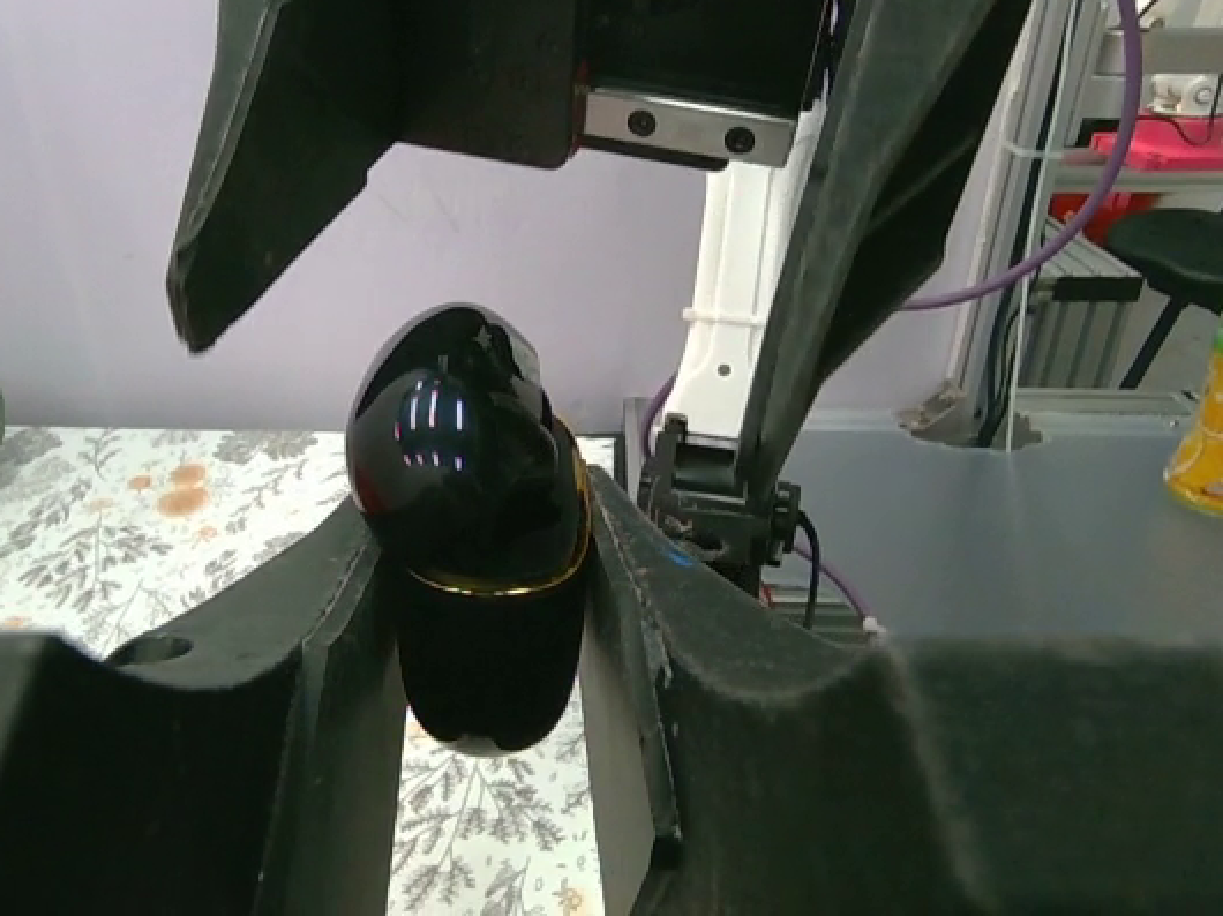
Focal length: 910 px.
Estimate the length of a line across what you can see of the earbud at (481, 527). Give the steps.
Actual size ≈ 5.6 cm
Edges: (425, 317), (538, 738)
Size in pixels = sqrt((538 - 425)^2 + (738 - 317)^2) = 436 px
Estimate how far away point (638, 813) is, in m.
0.070
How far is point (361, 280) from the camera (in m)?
0.800
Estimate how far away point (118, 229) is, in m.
0.800
